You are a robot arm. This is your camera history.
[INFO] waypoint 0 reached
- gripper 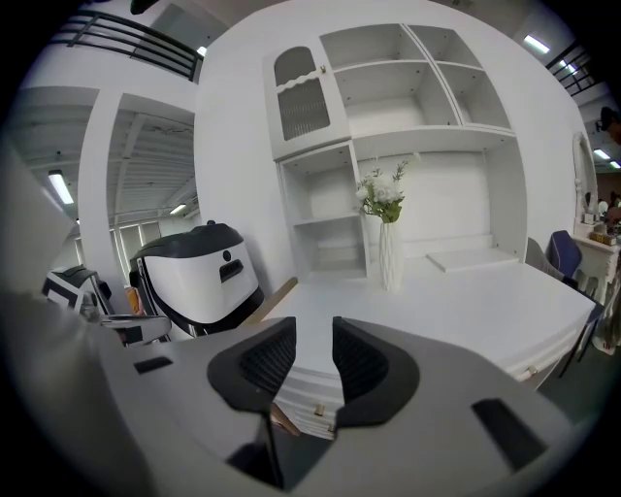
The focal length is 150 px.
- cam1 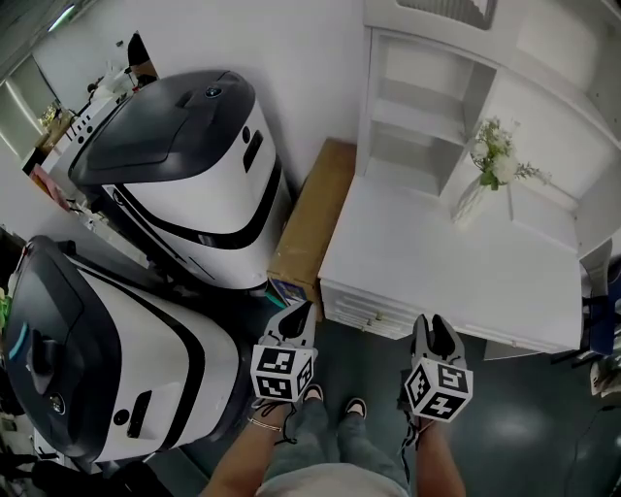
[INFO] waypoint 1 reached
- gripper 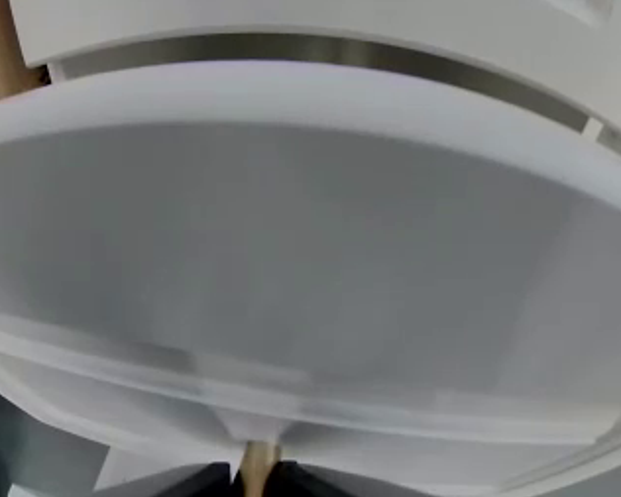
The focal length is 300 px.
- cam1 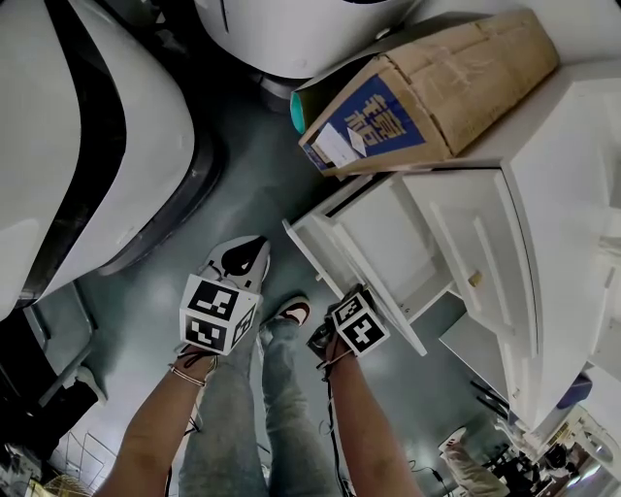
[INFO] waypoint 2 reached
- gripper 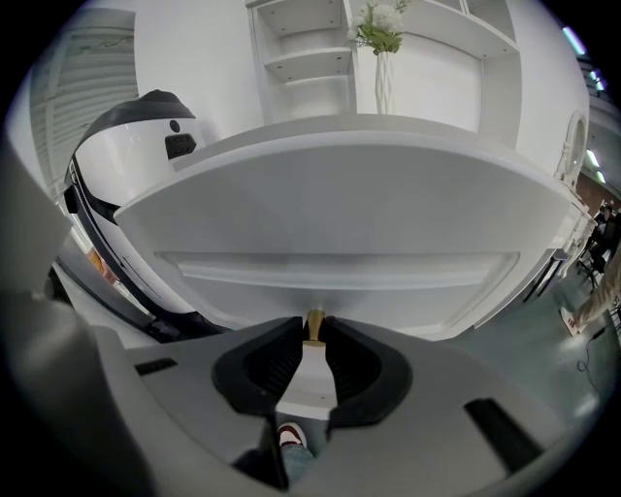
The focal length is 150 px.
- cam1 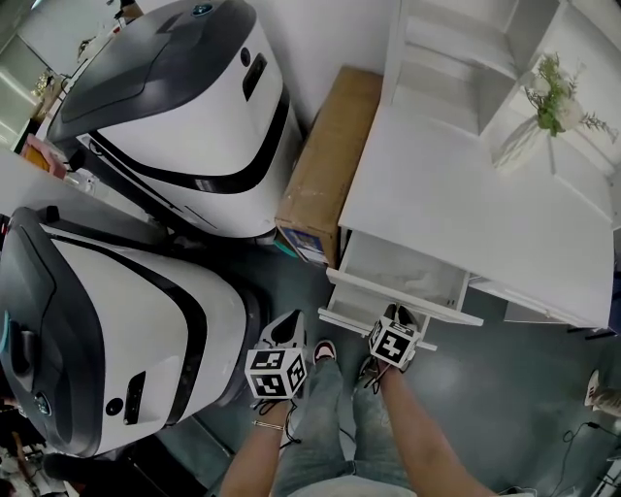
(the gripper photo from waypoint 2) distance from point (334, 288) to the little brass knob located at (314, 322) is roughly 32 mm
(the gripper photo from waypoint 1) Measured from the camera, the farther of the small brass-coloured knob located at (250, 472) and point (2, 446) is point (2, 446).
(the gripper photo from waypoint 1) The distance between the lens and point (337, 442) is 96 mm.
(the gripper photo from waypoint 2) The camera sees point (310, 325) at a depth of 103 mm.
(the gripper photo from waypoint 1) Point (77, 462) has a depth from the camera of 309 mm.
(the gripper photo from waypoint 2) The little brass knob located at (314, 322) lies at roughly 104 mm from the camera.
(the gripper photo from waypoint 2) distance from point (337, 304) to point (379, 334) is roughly 37 mm
